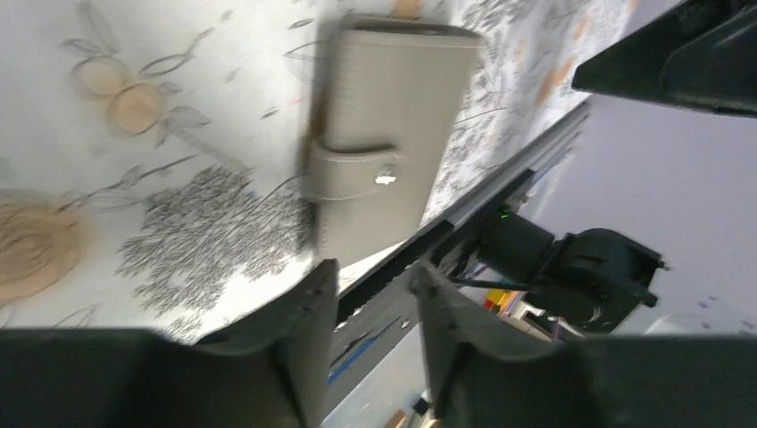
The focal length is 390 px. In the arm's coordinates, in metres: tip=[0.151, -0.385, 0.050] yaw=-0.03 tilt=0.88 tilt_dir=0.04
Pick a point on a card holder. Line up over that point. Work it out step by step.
Card holder: pixel (401, 78)
Where the gripper would land: (316, 226)
Error right in the picture ≈ 0.042 m
Error up in the picture ≈ 0.053 m
Picture right, in the arm's axes = (cos(yaw), sin(yaw)) = (cos(-0.03), sin(-0.03)) = (1.000, -0.030)
Picture up, in the arm's axes = (-sin(yaw), cos(yaw)) = (0.030, 1.000)
Move = error right * picture right + error up * picture up = 0.042 * (1.000, -0.030) + 0.053 * (0.030, 1.000) = (0.044, 0.052) m
Goal = tip + move = (0.151, -0.385) + (0.044, 0.052) = (0.195, -0.333) m
Length of the move = sqrt(0.044^2 + 0.052^2) = 0.068 m
Lined up to begin with (within 0.02 m)? 0.068 >= 0.02, so no
